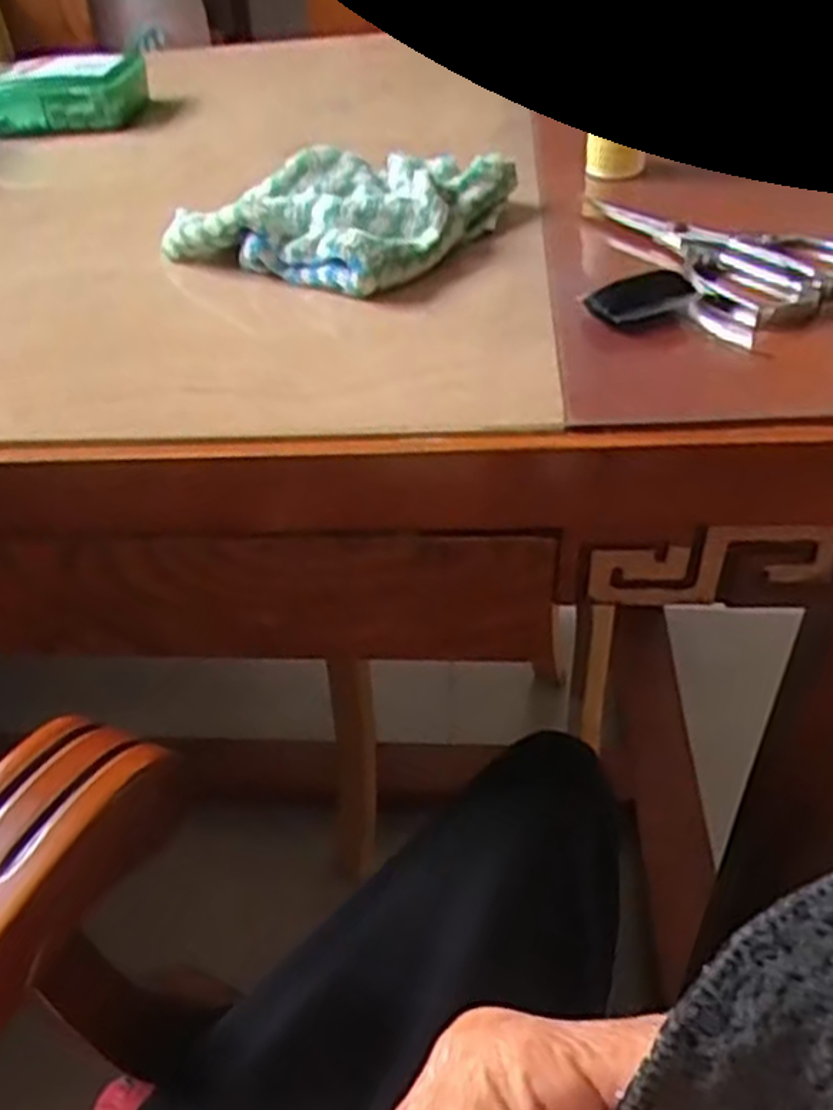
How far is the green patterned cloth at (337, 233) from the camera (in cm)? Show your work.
Edges: (174, 213), (491, 231)
True size ~ 18.7 cm
Size in the image = sqrt((491 - 174)**2 + (231 - 213)**2) = 318 px
Focal length ~ 940 px
Distance from the camera = focal length * true size / size in the image = 940 * 18.7 / 318 = 55.3 cm
